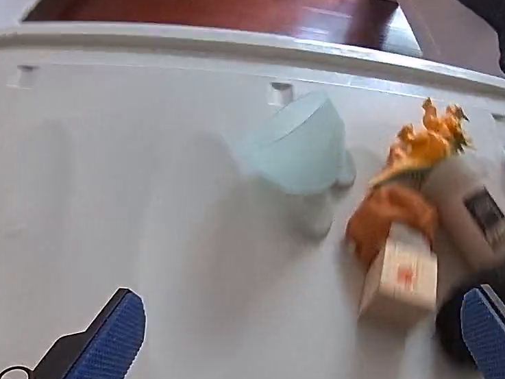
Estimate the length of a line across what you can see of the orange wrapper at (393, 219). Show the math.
Real span: about 5.9 cm
Edge pixels: (346, 237), (433, 205)
Span in the image = sqrt((433 - 346)^2 + (237 - 205)^2) = 93 px
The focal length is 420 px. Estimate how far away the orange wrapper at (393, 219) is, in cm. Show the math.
Depth = focal length * real span / span in the image = 420 * 5.9 / 93 = 26.6 cm
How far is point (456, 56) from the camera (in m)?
0.795
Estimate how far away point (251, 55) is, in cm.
36.3
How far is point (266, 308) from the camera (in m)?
0.224
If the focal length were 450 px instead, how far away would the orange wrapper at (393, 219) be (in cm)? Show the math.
Depth = focal length * real span / span in the image = 450 * 5.9 / 93 = 28.5 cm
